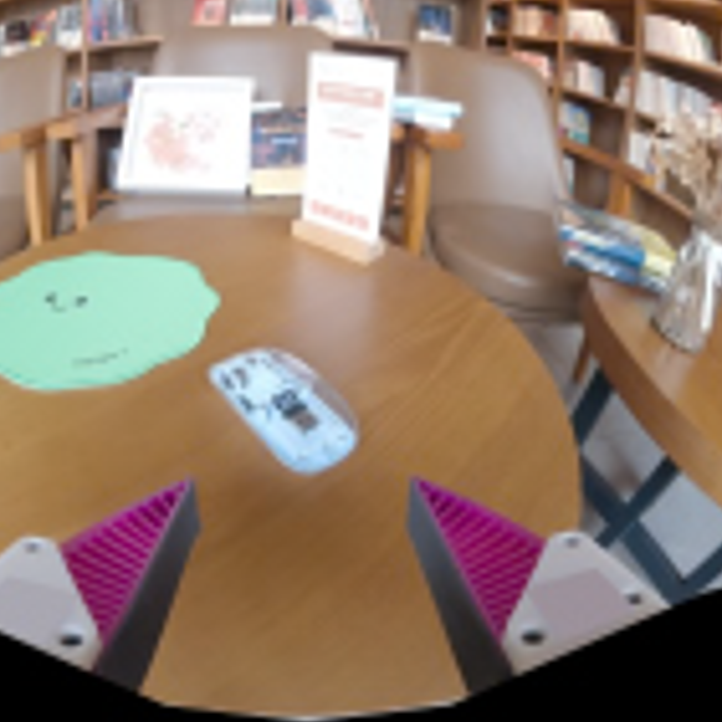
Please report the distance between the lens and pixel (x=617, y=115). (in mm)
About 2160 mm.
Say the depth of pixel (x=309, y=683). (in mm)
It's about 163 mm away.
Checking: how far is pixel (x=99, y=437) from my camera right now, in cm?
That's 24.9 cm.
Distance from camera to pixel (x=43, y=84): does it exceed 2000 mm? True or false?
False
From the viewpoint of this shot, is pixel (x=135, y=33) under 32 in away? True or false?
False
